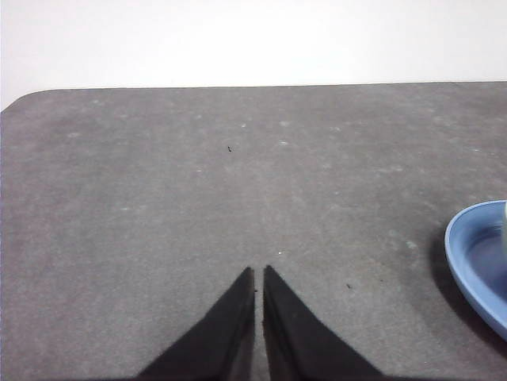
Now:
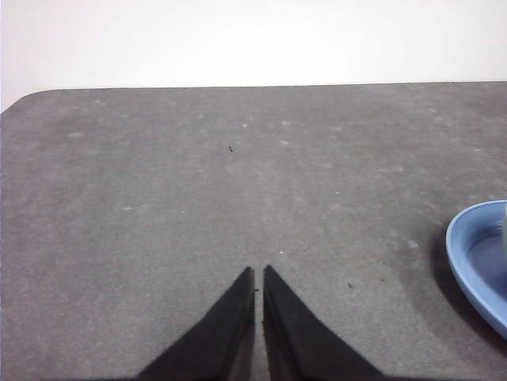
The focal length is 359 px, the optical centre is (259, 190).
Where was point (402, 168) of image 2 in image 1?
[400, 168]
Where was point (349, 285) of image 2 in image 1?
[348, 285]
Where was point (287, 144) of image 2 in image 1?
[286, 144]
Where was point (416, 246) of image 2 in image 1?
[415, 246]
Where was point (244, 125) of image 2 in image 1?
[243, 125]
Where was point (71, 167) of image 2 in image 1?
[69, 167]
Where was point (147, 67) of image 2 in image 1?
[146, 67]
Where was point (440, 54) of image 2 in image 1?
[438, 54]
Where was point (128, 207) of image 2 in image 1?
[127, 208]
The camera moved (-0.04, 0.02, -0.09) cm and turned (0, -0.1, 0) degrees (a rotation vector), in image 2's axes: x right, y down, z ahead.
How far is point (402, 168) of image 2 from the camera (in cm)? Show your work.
Match in image 1: (400, 168)
Lens distortion: small
With the camera's turn undone = (400, 168) rotated by (0, 0.1, 0) degrees = (401, 168)
Disparity in x = 401 - 402 = -1 px, too small to triangulate
Depth by eye ≈ 44.6 cm
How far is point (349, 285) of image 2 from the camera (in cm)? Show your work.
Match in image 1: (348, 285)
Lens distortion: small
With the camera's turn undone = (348, 285) rotated by (0, 0.1, 0) degrees = (349, 285)
Disparity in x = 349 - 349 = 0 px, too small to triangulate
Depth by eye ≈ 28.1 cm
